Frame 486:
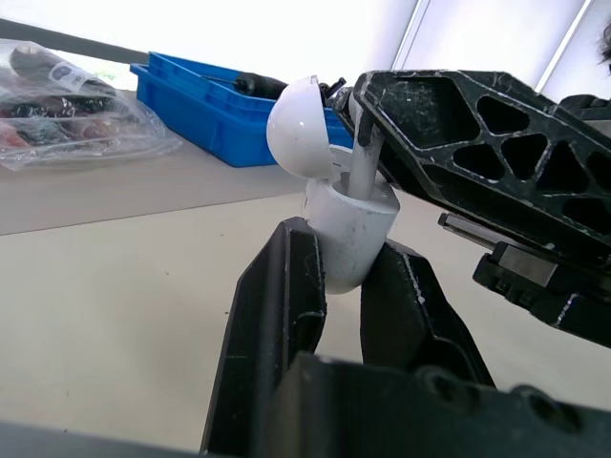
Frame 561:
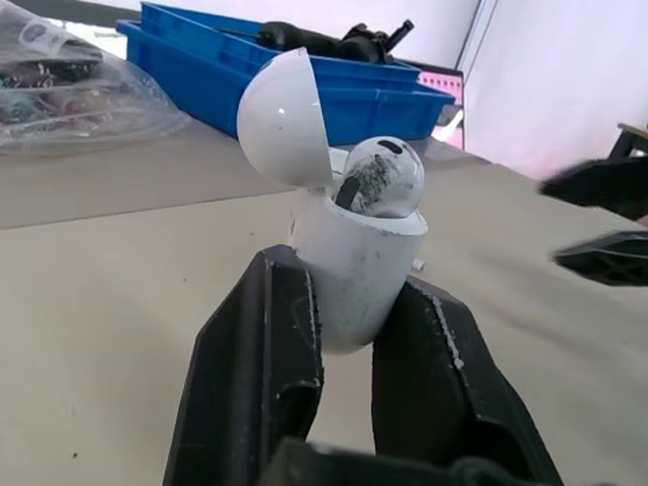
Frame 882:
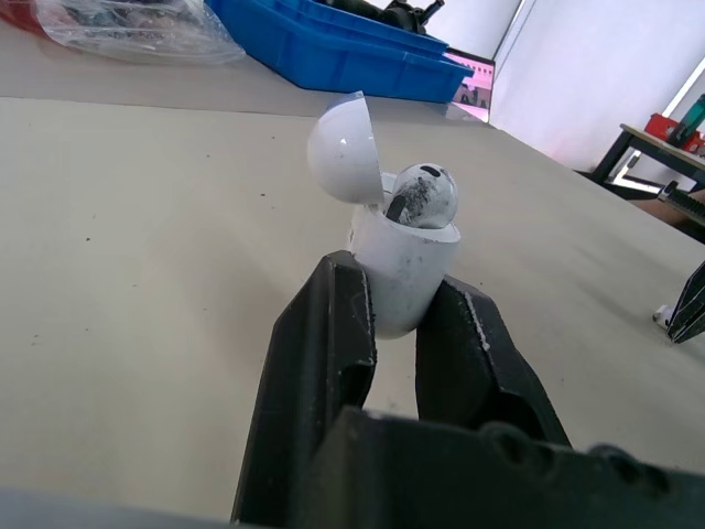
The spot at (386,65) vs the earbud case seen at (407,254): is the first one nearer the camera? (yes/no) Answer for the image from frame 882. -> no
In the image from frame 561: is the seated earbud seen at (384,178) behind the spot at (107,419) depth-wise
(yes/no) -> no
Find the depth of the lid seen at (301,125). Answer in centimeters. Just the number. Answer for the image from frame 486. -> 7.2
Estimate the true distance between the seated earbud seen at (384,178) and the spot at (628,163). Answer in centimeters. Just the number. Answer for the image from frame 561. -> 25.4
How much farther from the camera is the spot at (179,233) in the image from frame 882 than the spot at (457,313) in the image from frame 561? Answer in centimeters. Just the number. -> 12.3
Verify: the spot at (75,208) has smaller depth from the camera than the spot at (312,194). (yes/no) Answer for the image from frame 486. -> no
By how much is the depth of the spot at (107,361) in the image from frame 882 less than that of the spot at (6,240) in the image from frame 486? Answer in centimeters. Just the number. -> 8.5
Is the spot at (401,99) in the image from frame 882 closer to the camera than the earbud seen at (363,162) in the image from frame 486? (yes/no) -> no
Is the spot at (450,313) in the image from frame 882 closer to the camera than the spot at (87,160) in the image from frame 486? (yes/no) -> yes
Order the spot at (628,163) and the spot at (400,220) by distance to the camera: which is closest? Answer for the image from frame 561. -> spot at (400,220)
